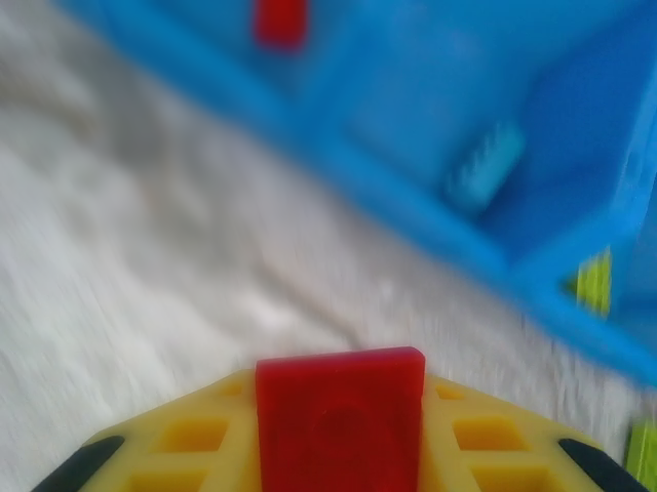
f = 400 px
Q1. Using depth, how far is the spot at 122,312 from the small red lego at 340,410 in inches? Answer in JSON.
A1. {"estimate_in": 7.5}

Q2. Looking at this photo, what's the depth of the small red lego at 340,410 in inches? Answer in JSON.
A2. {"estimate_in": 2.6}

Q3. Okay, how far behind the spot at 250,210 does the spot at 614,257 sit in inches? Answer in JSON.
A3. {"estimate_in": 3.6}

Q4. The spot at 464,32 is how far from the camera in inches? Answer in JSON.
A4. {"estimate_in": 12.9}

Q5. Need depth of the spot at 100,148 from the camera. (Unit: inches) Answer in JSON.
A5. {"estimate_in": 8.9}

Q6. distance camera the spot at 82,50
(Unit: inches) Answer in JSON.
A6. {"estimate_in": 9.2}

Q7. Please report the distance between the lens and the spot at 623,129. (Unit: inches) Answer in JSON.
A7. {"estimate_in": 8.5}

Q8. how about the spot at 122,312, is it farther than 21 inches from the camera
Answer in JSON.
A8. {"estimate": false}

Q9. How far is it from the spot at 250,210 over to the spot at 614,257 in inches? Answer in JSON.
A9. {"estimate_in": 12.1}

